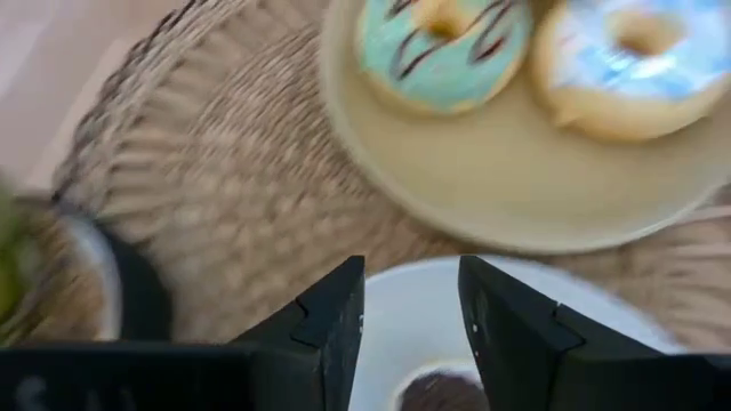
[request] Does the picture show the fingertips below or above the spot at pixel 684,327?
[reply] above
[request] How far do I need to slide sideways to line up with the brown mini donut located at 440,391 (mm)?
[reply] right 20
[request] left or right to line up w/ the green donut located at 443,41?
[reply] right
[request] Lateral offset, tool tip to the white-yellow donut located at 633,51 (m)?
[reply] right 0.111
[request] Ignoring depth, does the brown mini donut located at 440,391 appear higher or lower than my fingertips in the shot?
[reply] lower
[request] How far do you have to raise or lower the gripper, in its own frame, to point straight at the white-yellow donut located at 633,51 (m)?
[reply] up 0.066
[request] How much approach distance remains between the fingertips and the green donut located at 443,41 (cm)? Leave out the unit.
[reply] 9.2
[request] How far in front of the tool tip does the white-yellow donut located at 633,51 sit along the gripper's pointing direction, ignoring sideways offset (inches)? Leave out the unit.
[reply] 3.4
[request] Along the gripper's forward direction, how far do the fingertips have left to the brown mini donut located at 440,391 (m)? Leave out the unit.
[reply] 0.024
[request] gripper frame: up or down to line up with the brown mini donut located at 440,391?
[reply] down
